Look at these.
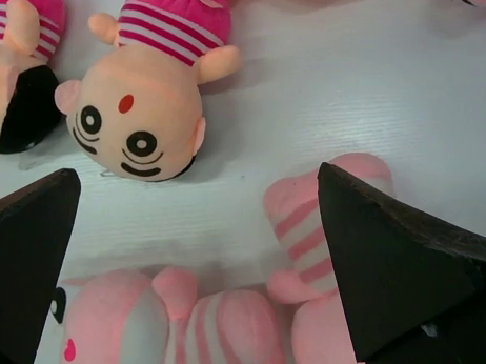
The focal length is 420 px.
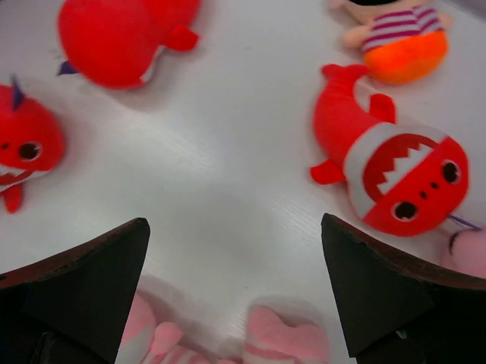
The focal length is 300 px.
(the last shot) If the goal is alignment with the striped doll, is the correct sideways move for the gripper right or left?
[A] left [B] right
[B] right

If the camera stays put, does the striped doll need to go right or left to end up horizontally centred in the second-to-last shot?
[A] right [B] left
[A] right

